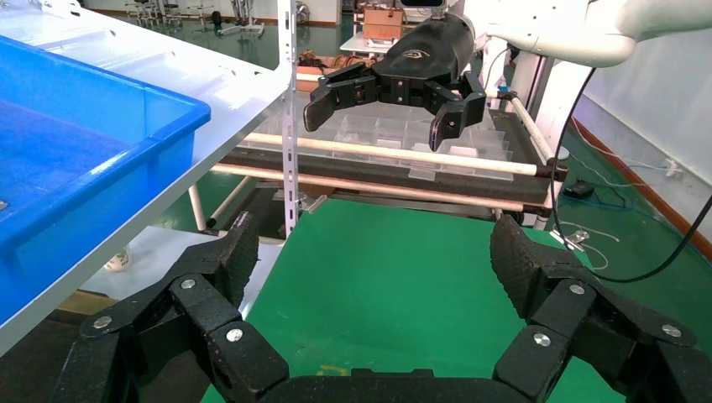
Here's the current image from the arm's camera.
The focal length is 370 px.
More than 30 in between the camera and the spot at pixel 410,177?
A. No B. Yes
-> B.
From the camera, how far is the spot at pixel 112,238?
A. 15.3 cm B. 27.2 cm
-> B.
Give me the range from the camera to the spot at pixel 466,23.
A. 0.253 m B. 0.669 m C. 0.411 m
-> C.
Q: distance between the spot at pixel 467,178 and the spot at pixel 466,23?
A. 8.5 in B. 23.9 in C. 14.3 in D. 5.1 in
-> B.
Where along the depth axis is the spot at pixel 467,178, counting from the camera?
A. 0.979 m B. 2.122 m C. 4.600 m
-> A.
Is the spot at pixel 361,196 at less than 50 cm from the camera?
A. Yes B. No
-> B.
